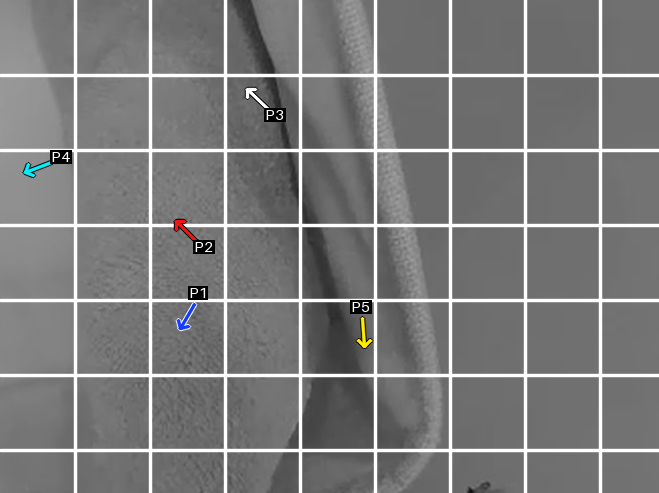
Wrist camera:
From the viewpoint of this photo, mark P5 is 0.238 m away.
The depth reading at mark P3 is 0.234 m.
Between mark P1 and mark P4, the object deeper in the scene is mark P4.
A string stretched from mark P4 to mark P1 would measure 0.161 m.
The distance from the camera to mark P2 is 0.190 m.
